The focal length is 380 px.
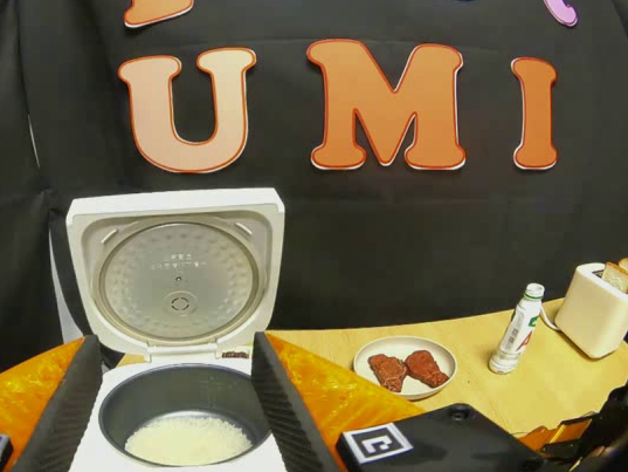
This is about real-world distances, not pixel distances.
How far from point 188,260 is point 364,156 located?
54.3cm

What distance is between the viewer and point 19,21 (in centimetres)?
61.3

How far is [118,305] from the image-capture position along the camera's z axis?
40.4 centimetres

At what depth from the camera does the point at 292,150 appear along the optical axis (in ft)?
2.649

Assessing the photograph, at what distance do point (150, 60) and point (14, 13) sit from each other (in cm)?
47.7

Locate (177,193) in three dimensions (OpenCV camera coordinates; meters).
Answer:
(-0.141, -0.049, 0.368)

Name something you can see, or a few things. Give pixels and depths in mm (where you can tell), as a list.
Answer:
- pale wooden table (533, 401)
- green cap (535, 291)
- white rice cooker (178, 467)
- dark inner pot (184, 419): 435 mm

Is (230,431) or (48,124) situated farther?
(48,124)

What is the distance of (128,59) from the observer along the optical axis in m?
0.710

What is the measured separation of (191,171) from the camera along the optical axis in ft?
2.683

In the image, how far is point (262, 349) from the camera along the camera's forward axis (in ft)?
0.467

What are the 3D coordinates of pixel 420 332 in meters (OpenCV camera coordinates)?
(0.264, 0.251, 0.839)

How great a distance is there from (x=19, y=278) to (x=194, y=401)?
629 millimetres

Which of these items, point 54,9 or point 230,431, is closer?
point 230,431

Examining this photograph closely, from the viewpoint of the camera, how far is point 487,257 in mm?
919

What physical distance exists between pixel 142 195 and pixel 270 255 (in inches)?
6.34

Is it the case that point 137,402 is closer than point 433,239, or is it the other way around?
point 137,402

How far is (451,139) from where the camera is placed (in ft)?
2.677
